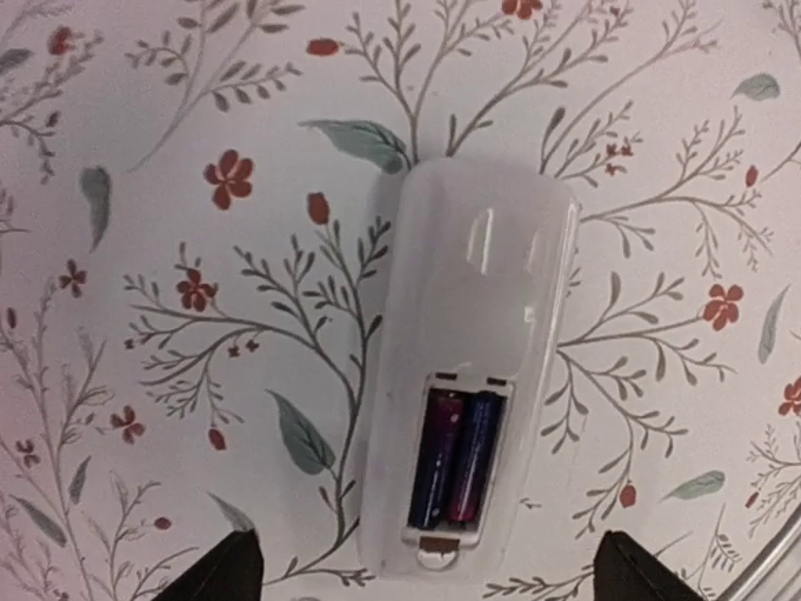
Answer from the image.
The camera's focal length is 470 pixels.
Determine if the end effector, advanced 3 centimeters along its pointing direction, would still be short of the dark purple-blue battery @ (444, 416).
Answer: yes
